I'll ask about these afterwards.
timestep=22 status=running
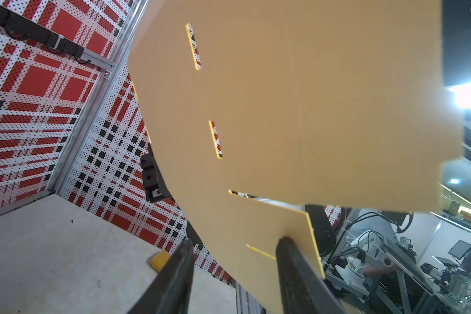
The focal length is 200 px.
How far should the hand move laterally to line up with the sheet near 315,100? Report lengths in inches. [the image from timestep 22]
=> right: 1
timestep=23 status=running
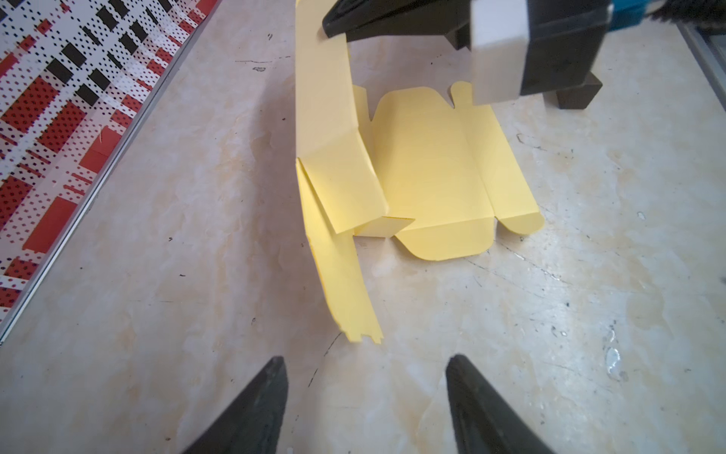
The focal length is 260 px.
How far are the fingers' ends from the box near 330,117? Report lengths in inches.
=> 5
